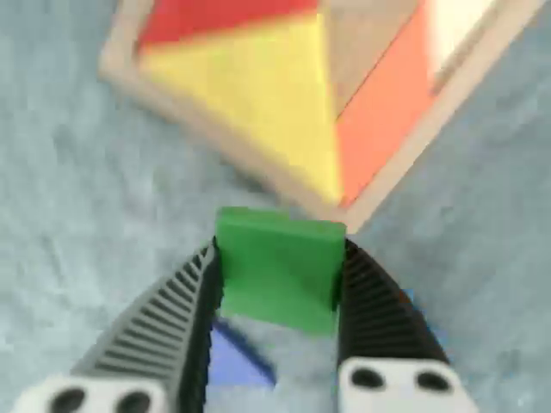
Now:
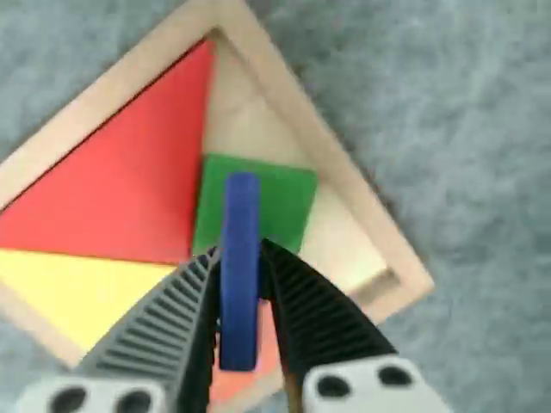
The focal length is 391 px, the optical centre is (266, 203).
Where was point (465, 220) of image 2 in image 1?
out of view
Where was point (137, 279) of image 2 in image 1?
[272, 87]
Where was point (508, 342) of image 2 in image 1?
out of view
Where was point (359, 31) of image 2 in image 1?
out of view
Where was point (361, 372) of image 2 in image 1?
on the gripper
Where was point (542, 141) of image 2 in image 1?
out of view
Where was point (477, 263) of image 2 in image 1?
out of view
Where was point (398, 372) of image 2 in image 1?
on the gripper
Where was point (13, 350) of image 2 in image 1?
[182, 213]
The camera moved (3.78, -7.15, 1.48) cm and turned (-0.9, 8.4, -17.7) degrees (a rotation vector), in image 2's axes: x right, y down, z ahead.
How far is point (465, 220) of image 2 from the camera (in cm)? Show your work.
In image 1: out of view, so can't triangulate
Depth by eye ≈ 13.5 cm
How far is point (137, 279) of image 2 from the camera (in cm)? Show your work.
In image 1: (272, 87)
Lens distortion: small
Without the rotation = (272, 87) rotated by (0.9, -8.4, 17.7) degrees = (252, 79)
Parallax in y = 79 − 279 = -200 px
Pixels from centre = 79 − 203 = -124 px
Depth = (focal length × move down − pixels from centre × move ahead) ÷ parallax = (391 × (-7.15) − (-124) × 1.48) ÷ (-200) = (-2795.65 − (-183.52)) ÷ (-200) = -2612.13 ÷ (-200) = 13.1 cm
